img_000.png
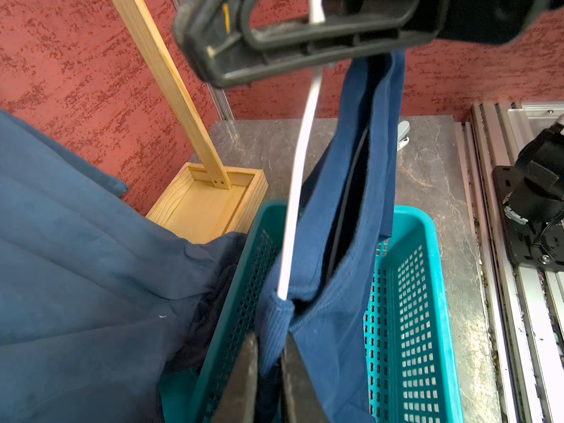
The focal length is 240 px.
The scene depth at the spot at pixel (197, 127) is 47.5 centimeters.
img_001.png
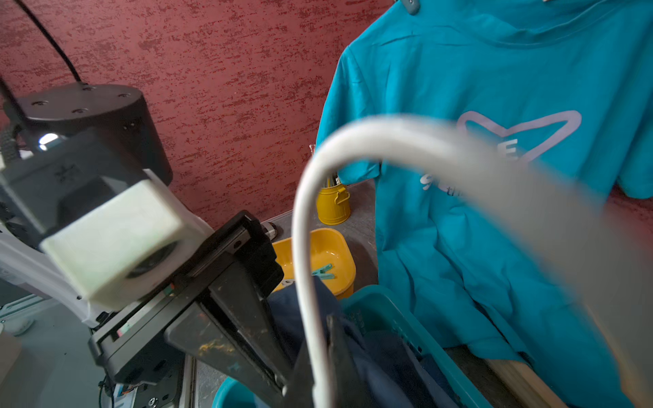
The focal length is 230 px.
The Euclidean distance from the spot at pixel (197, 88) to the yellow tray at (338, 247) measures 46.6 centimeters.
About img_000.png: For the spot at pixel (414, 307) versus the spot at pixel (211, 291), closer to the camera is the spot at pixel (414, 307).
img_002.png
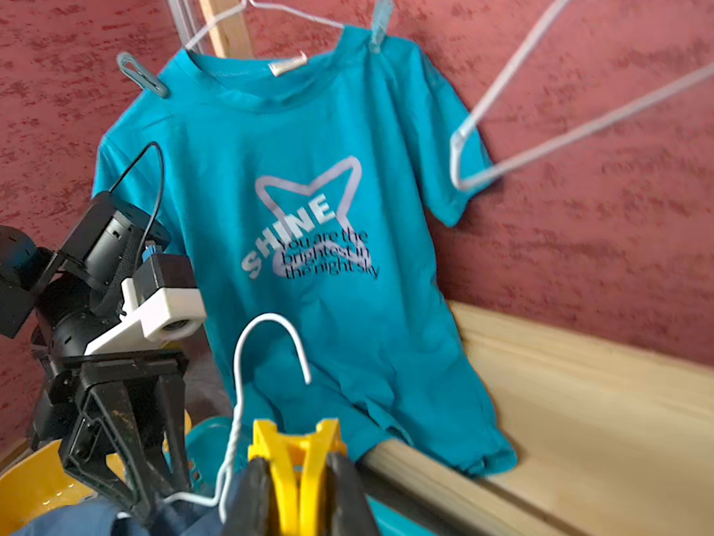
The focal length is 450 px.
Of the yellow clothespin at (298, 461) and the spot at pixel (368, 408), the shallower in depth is the yellow clothespin at (298, 461).
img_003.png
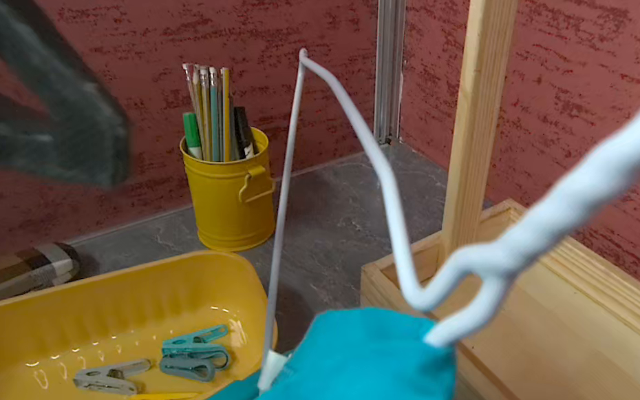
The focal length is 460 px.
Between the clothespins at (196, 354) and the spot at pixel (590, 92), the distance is 49.5 centimeters.
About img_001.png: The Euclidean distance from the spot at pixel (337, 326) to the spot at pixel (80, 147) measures 10.3 centimeters.
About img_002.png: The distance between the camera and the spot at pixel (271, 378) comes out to 60.5 centimeters.
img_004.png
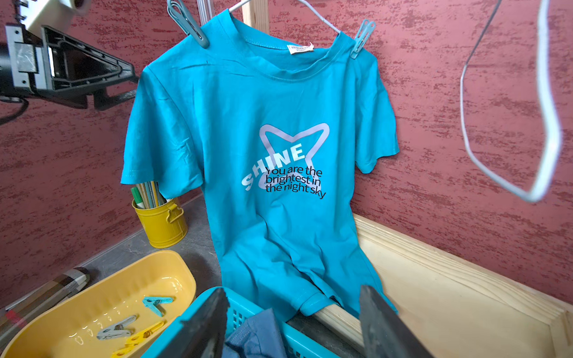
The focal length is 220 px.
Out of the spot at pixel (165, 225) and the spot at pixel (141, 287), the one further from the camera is the spot at pixel (165, 225).
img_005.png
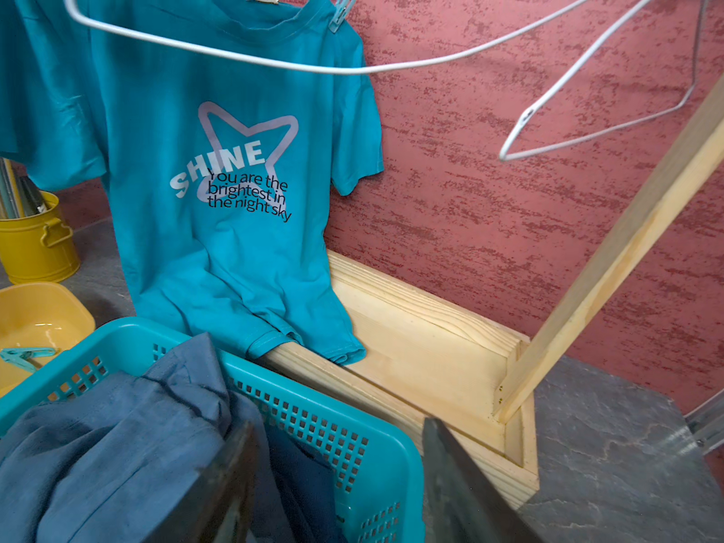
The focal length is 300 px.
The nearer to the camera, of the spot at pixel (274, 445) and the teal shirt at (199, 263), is the spot at pixel (274, 445).
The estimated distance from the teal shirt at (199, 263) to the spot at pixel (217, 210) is 8.4 centimeters.
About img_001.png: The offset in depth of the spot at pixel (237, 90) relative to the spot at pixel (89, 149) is 48.4 centimeters.
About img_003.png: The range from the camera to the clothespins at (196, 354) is 46.3 centimeters.
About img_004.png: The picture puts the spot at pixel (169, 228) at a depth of 53.3 centimeters.
